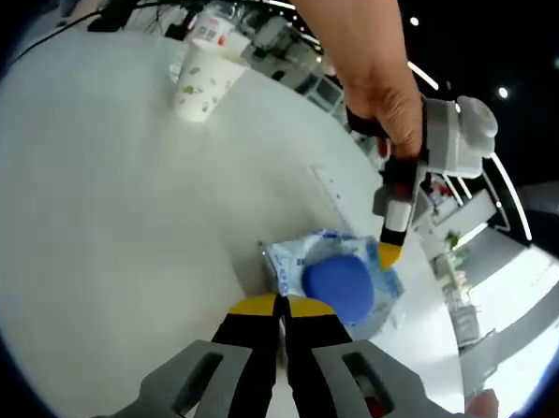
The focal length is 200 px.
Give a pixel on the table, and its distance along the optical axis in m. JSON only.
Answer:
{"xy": [118, 222], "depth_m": 0.093}

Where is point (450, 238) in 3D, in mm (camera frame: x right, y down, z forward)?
(2691, 476, 2235)

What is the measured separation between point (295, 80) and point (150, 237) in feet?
16.673

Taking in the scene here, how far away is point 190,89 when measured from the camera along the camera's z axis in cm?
15.7

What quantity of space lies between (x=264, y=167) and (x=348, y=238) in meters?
0.134

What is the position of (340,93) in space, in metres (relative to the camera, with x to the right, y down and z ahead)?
(0.761, -1.457, 2.105)

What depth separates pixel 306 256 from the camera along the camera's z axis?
0.174 meters

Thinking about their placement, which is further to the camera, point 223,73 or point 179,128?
point 179,128

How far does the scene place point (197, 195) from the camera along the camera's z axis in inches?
5.75

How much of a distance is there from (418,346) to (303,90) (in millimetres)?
3349

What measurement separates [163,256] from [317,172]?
275 mm

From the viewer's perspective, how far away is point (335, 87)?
209.6cm

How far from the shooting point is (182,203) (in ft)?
0.437

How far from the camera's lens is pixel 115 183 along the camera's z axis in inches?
4.03

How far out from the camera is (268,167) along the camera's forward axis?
0.769ft

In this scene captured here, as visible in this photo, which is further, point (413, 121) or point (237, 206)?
point (237, 206)

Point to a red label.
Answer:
(222, 39)

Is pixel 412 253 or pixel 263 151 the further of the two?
pixel 412 253

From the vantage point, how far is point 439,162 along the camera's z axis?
0.120 meters
